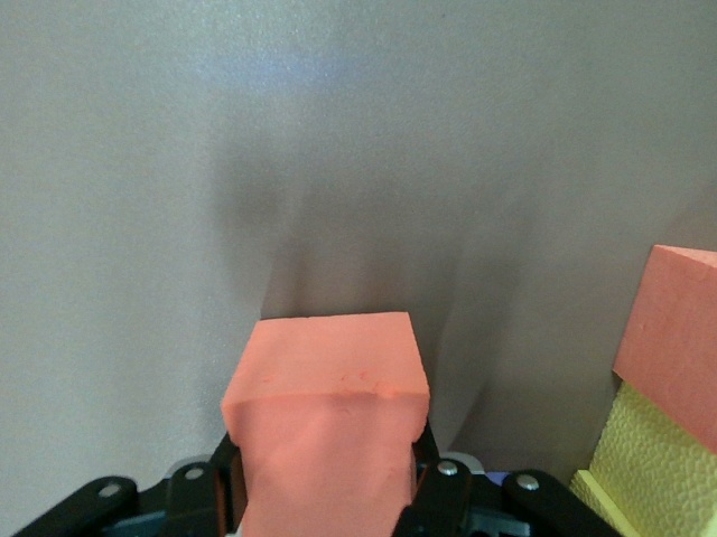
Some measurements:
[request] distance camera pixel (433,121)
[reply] 0.162 meters
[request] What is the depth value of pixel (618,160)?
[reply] 0.172 meters
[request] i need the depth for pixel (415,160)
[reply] 0.166 meters
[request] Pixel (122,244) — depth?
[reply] 0.167 meters
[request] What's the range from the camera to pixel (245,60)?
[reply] 0.150 meters
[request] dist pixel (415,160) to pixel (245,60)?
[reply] 0.070 meters
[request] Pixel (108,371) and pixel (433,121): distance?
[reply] 0.169 meters
